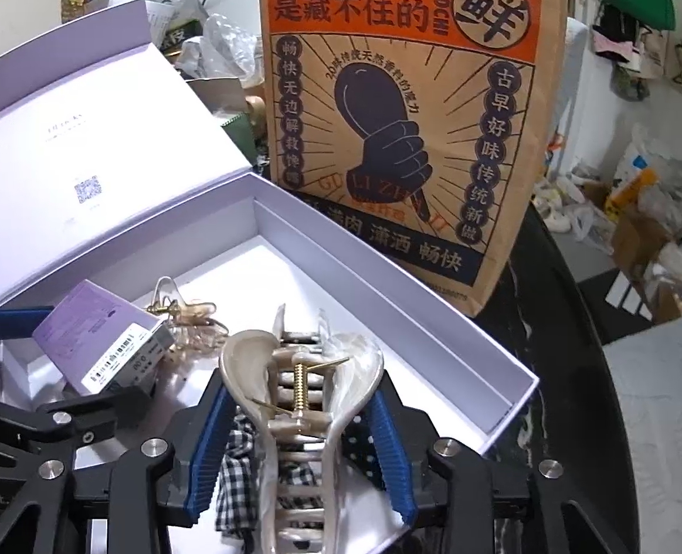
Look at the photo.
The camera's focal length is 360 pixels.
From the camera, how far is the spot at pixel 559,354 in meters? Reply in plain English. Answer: The scene depth at the spot at pixel 559,354 is 0.197 m.
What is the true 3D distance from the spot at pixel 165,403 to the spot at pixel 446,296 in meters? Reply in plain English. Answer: The distance from the spot at pixel 165,403 to the spot at pixel 446,296 is 0.176 m.
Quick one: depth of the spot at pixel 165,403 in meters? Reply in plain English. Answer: The spot at pixel 165,403 sits 0.172 m from the camera.
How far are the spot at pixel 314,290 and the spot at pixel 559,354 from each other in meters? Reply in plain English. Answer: The estimated distance from the spot at pixel 559,354 to the spot at pixel 314,290 is 0.167 m.
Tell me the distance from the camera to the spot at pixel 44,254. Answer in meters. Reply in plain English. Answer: The scene depth at the spot at pixel 44,254 is 0.172 m.
